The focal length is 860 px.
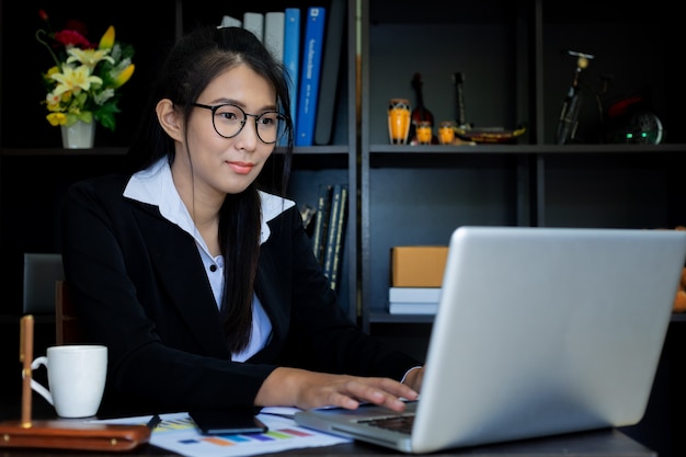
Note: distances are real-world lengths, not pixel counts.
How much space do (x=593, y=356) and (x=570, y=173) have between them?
1.93 m

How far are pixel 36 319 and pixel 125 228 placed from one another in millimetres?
917

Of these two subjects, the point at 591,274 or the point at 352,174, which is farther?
the point at 352,174

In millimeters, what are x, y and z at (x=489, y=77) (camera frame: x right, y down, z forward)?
(470, -486, 2748)

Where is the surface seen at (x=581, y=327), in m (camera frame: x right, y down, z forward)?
(0.24, 0.10, 0.87)

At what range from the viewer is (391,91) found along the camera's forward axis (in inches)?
108

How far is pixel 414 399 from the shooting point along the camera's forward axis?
3.51ft

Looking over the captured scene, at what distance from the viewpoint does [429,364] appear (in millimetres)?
769

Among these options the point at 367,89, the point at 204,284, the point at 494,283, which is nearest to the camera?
the point at 494,283

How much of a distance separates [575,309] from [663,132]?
6.30 ft

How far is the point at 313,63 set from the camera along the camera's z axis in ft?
7.97

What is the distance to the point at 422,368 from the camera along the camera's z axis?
4.46 feet

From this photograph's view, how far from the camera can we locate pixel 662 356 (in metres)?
2.76

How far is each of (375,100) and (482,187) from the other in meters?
0.44

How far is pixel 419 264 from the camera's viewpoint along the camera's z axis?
242cm

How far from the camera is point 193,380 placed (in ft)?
3.90

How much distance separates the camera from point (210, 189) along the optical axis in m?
1.74

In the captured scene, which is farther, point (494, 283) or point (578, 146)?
point (578, 146)

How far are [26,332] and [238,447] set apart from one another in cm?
28

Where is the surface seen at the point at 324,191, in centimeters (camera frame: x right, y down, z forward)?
(-5, -11, 256)

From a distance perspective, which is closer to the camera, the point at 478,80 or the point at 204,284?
the point at 204,284

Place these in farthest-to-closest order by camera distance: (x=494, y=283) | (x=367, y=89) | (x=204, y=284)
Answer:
1. (x=367, y=89)
2. (x=204, y=284)
3. (x=494, y=283)

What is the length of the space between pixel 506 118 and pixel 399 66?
383 millimetres
